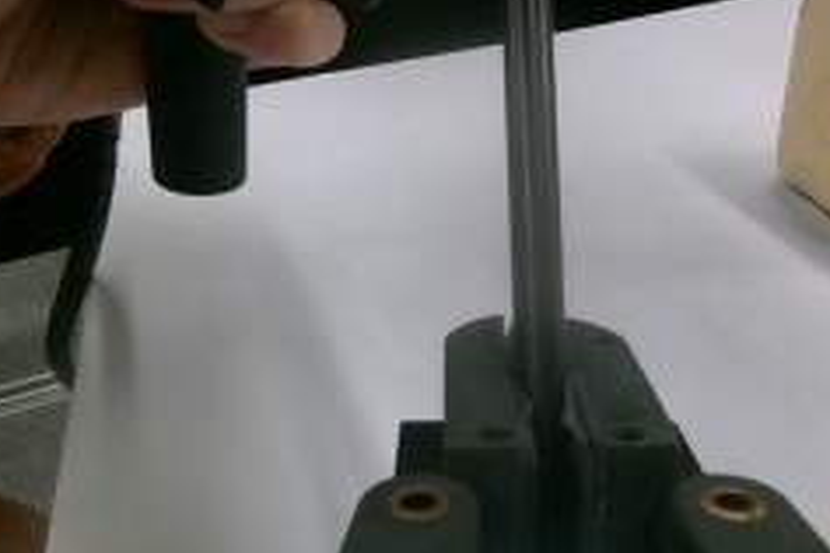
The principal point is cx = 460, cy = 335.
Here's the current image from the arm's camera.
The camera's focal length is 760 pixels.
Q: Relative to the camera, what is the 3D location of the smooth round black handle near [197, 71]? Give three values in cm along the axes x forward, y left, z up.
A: 19.9, 6.9, 6.9
